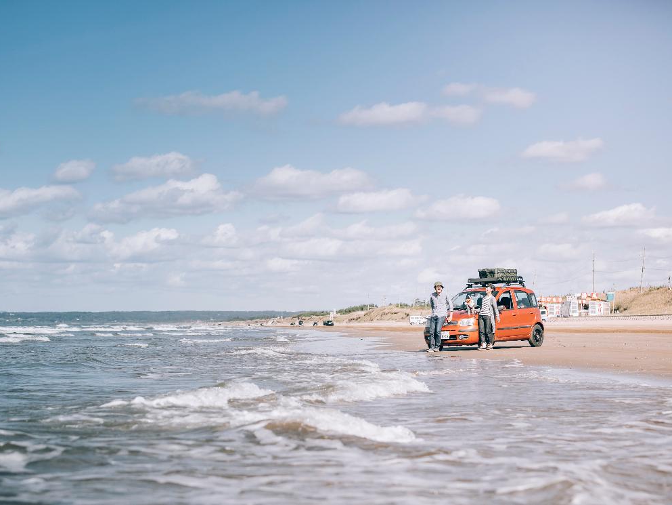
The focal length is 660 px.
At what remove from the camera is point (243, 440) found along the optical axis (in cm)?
664

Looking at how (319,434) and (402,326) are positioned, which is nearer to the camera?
(319,434)

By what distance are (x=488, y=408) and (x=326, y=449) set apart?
3214mm

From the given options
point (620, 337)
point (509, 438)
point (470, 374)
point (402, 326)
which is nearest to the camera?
point (509, 438)

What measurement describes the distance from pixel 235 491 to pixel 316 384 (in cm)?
701

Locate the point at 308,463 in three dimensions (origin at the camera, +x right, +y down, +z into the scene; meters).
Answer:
(-0.24, 1.80, 5.69)

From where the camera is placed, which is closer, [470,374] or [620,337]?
[470,374]

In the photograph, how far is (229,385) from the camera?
1096 centimetres

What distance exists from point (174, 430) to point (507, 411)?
4085 mm

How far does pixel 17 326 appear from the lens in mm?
73478

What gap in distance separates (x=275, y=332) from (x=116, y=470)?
50380 mm

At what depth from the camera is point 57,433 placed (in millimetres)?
7013

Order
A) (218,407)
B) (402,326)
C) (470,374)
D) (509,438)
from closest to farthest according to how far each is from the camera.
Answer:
(509,438) → (218,407) → (470,374) → (402,326)

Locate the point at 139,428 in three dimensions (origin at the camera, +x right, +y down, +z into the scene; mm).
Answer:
(-2187, 1962, 7355)

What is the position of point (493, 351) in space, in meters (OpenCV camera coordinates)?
(4.80, 3.02, 20.39)

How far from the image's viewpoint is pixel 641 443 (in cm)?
636

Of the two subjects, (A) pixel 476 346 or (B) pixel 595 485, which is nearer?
(B) pixel 595 485

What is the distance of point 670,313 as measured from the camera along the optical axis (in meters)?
49.0

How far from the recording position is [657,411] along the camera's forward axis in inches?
324

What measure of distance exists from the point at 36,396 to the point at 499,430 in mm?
7302

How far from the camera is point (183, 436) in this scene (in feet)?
22.8

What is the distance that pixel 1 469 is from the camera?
216 inches

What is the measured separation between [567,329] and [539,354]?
66.1ft
